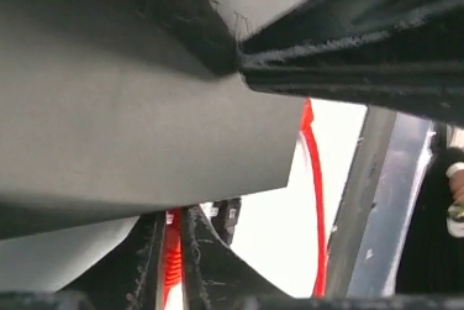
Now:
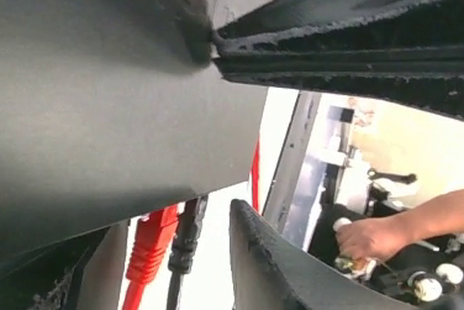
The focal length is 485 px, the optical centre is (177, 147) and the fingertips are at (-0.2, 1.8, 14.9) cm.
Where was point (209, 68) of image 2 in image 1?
[234, 78]
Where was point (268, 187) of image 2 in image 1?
[354, 145]
